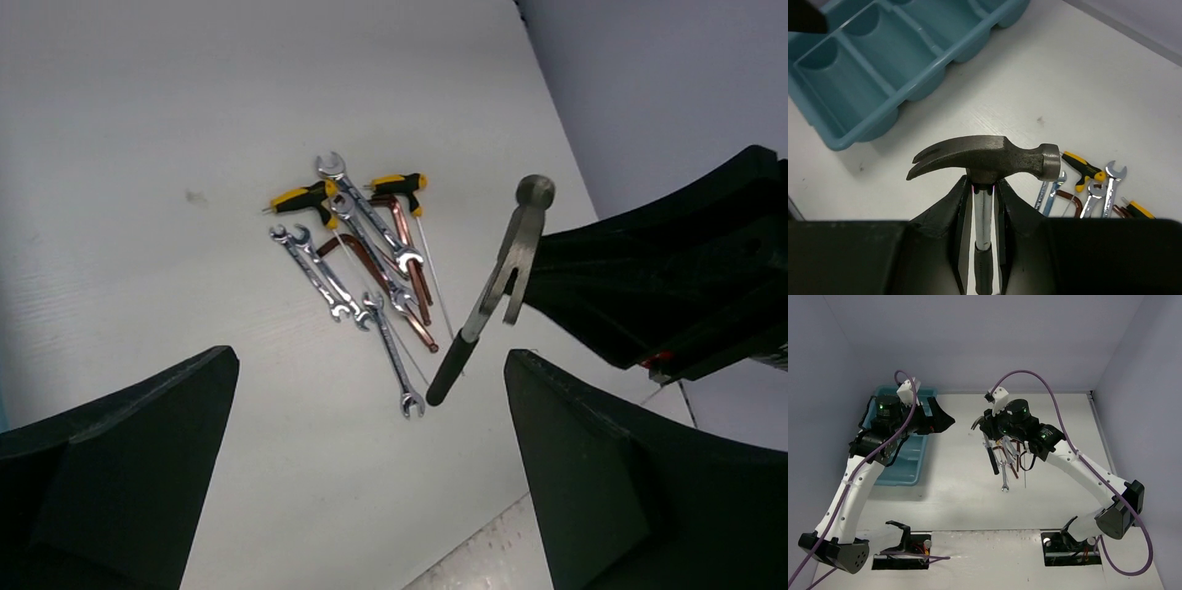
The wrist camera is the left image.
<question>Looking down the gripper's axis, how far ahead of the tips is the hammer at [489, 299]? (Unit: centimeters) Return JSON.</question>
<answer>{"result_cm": 5.7}</answer>
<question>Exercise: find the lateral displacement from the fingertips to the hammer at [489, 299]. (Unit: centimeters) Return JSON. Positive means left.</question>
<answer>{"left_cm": -5.0}</answer>
